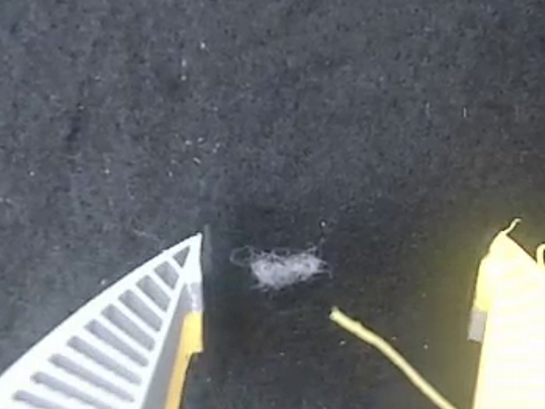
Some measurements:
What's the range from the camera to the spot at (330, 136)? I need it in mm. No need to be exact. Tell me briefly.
Around 135 mm.
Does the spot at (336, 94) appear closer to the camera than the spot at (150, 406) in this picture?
no
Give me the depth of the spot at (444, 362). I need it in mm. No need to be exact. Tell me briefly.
Estimated at 142 mm.
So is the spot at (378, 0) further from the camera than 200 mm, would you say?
no
